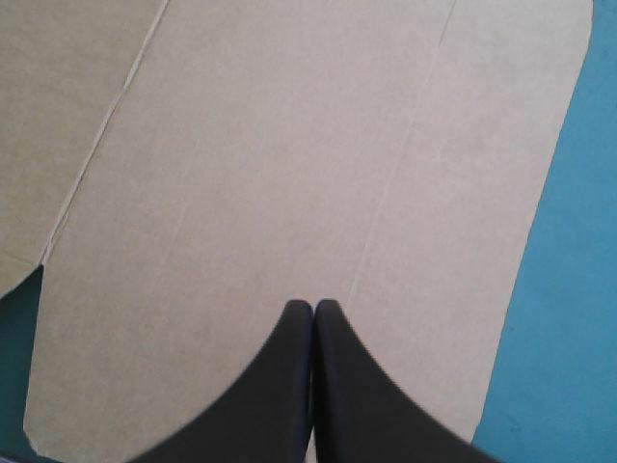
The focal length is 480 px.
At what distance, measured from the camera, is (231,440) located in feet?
0.209

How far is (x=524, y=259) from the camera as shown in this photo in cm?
32.5

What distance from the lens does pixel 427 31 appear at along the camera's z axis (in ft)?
1.104

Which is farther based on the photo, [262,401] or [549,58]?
[549,58]

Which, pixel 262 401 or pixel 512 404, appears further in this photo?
pixel 512 404

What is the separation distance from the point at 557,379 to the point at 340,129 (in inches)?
8.64

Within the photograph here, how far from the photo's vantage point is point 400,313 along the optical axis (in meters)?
0.311

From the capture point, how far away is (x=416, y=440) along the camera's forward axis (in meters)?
0.065

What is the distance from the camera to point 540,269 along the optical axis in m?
0.326

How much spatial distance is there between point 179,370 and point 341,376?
237mm

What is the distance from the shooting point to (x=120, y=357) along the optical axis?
0.292 meters

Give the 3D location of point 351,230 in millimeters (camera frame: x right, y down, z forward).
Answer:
(29, 14, 315)

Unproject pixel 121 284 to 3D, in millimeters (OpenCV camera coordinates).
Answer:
(-115, 47, 298)

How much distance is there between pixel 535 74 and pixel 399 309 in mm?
192

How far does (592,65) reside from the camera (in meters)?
0.345

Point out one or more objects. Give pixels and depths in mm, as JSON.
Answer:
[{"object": "lid panel", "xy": [288, 164], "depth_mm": 317}]

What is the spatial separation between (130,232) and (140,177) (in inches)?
1.41
